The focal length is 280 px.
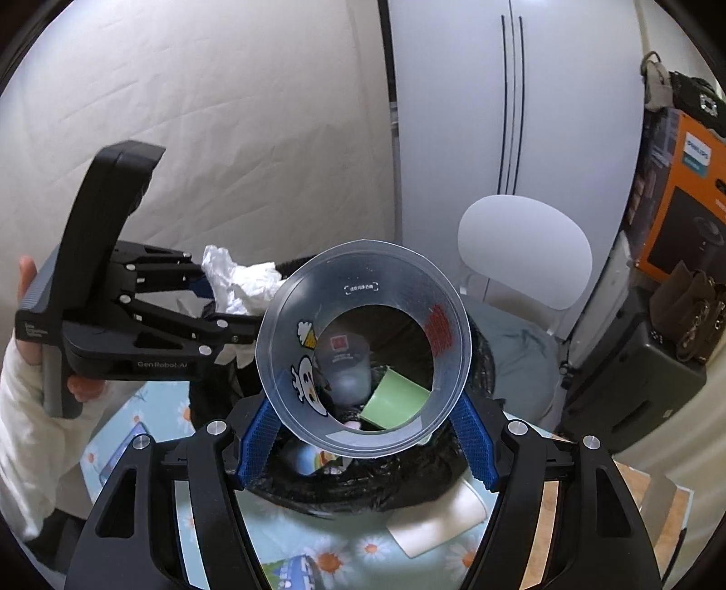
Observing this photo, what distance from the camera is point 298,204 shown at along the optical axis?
0.62m

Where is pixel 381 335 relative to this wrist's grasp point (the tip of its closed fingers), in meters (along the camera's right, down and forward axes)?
(0.022, 0.003, 0.208)

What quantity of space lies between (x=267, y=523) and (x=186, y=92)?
2.207 ft

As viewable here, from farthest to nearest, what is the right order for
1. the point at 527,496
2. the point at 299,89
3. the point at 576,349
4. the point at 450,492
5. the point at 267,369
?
the point at 576,349 > the point at 299,89 > the point at 450,492 > the point at 267,369 > the point at 527,496

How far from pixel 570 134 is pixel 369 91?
2.389 feet

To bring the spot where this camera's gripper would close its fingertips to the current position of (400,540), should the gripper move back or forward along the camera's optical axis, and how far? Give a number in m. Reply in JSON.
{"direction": "forward", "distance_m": 0.060}

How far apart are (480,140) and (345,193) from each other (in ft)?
1.99

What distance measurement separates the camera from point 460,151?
0.95 m

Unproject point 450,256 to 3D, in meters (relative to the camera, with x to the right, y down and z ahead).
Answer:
(0.431, -0.225, 1.309)

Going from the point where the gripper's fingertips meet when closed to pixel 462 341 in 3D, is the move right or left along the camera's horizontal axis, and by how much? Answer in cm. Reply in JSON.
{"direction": "right", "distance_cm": 3.4}

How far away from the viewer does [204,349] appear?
0.407 feet

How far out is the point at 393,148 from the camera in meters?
1.11

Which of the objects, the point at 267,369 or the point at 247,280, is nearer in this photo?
the point at 267,369

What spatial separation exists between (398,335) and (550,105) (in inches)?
38.23

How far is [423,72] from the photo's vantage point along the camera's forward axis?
0.80m

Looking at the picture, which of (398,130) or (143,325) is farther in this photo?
(398,130)

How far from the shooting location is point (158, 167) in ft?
1.10

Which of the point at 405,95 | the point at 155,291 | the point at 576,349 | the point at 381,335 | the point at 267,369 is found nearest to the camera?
the point at 267,369

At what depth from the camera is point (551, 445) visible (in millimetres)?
67

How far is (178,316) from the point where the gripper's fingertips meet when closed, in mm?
107

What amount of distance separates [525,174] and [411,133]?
1.646 ft

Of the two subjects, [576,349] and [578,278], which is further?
[576,349]

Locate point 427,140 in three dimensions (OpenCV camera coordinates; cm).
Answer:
(27.2, -67.0, 100.2)

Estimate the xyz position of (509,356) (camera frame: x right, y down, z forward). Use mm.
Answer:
(406, 150, 687)

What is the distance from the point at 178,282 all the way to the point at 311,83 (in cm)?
59.7

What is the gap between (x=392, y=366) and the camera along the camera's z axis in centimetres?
34.7

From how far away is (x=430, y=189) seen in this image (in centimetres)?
114.6
